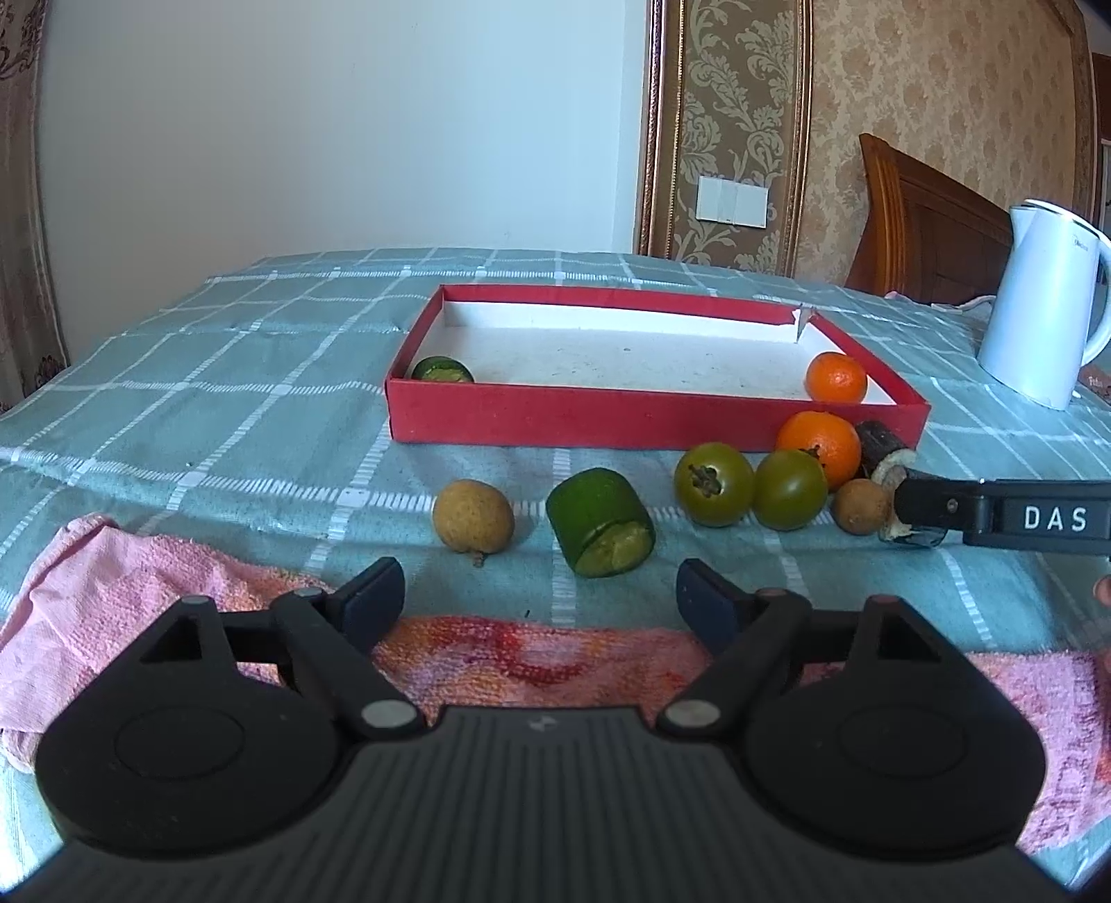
If you cut out the mandarin seen at (x=836, y=377) and the green cut cylinder seen at (x=601, y=532) and pasted them in a row keeping their left-to-right order, which would be leftmost, the green cut cylinder seen at (x=601, y=532) or the mandarin seen at (x=836, y=377)?
The green cut cylinder
Going from the top of the image toward the bottom, which do you get to later: the mandarin seen at (x=836, y=377) or the green cut cylinder seen at (x=601, y=532)?
The green cut cylinder
For someone looking through this camera's viewfinder, is the wooden headboard seen at (x=923, y=214) on their left or right?
Right
